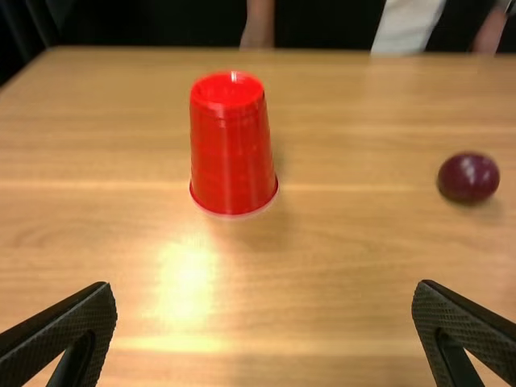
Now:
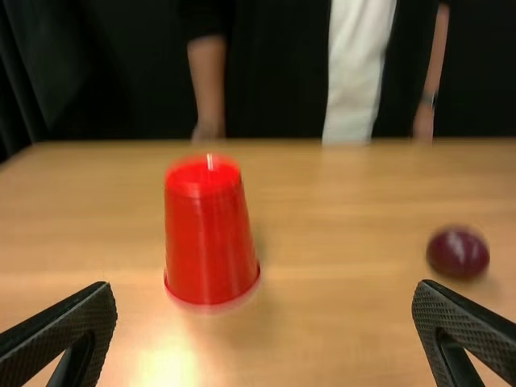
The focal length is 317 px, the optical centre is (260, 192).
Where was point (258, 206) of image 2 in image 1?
[277, 123]
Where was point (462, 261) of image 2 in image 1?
[470, 187]
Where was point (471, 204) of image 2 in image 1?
[494, 129]
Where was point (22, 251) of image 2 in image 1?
[58, 158]
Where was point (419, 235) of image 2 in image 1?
[434, 159]
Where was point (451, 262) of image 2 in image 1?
[458, 187]
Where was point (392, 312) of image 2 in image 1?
[396, 228]
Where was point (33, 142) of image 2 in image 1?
[47, 46]
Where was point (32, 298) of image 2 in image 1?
[75, 201]
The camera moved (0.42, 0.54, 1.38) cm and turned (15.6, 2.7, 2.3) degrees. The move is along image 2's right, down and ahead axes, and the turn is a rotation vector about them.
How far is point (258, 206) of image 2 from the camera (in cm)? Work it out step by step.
In image 1: (277, 123)
Lens distortion: small
With the camera's turn undone = (277, 123) rotated by (-15.6, -2.7, -2.3) degrees = (261, 210)
Disparity in y = 210 - 206 = 4 px, too small to triangulate
Depth ≈ 42.3 cm
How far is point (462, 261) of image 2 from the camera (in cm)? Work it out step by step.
In image 1: (470, 187)
Lens distortion: small
With the camera's turn undone = (470, 187) rotated by (-15.6, -2.7, -2.3) degrees = (456, 266)
Disparity in x = 456 - 462 = -6 px, too small to triangulate
Depth ≈ 28.8 cm
